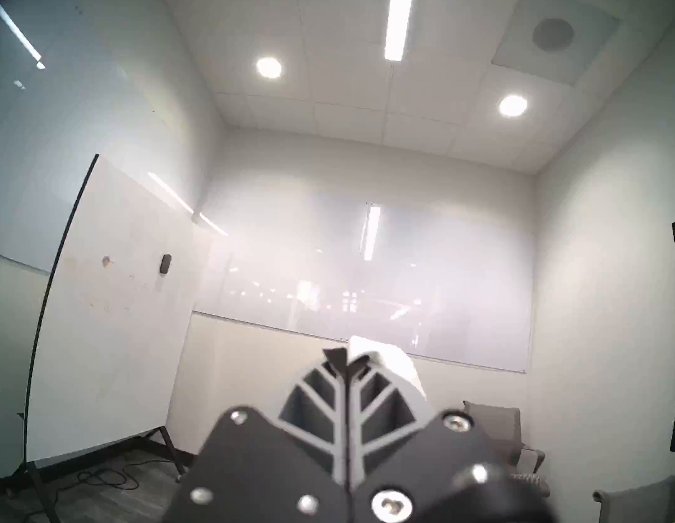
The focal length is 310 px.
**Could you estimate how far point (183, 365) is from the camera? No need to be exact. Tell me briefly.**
7 ft.

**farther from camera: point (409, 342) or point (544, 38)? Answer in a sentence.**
My answer is point (409, 342).

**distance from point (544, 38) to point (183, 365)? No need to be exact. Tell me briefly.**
Approximately 11 ft.

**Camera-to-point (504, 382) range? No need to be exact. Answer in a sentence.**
It's 7 ft away.

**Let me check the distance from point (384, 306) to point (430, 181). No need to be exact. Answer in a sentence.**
That's roughly 4 ft.

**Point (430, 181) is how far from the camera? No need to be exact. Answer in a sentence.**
I'd estimate 9 ft.

